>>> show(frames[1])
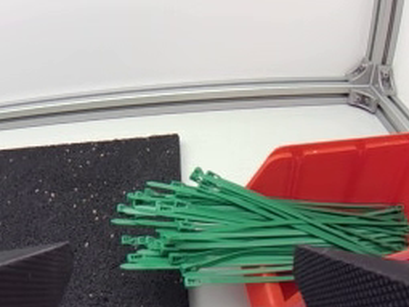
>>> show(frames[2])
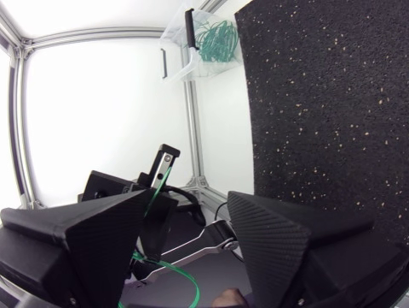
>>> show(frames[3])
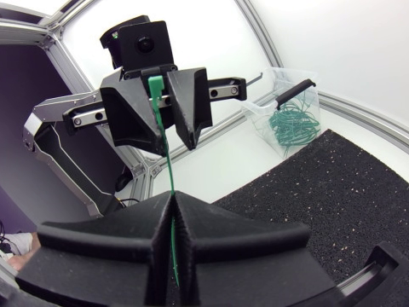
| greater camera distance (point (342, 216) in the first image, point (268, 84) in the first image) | point (268, 84) in the first image |
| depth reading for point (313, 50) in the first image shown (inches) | 24.2 |
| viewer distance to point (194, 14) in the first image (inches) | 22.2 |
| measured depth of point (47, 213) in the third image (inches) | 41.9 |
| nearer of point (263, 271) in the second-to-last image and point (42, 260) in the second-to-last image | point (42, 260) in the second-to-last image |
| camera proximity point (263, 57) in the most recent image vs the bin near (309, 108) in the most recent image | bin near (309, 108) in the most recent image |
